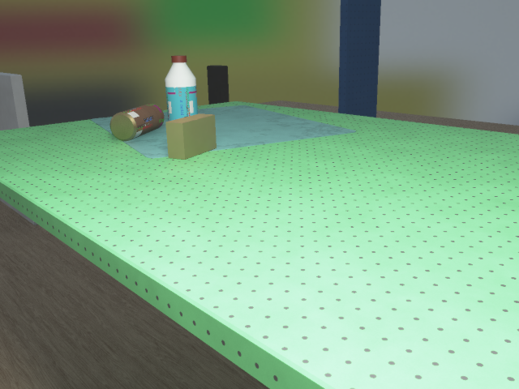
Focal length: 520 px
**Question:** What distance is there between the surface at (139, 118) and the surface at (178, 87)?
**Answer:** Around 4.5 inches.

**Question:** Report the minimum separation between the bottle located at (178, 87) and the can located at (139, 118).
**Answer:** Around 0.3 inches.

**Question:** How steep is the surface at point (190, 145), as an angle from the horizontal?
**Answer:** Around 90°.

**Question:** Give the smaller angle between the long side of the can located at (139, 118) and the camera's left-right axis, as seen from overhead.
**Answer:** Around 77°.

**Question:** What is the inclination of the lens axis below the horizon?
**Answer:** Around 17°.

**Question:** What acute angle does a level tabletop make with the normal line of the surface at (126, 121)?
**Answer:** Around 1°.

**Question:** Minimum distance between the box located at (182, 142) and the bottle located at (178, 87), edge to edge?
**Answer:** Around 6.8 inches.

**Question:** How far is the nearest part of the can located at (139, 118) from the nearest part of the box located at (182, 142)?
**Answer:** Around 5.4 inches.

